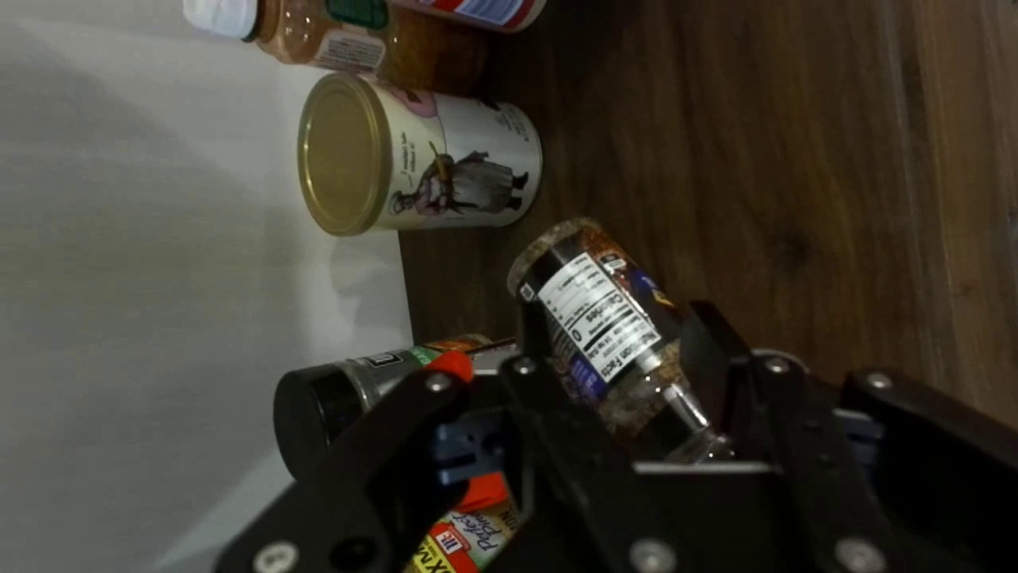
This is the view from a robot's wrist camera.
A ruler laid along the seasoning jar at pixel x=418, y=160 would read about 117 mm.
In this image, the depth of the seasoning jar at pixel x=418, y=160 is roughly 245 mm.
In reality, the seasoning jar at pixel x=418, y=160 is 60 mm wide.
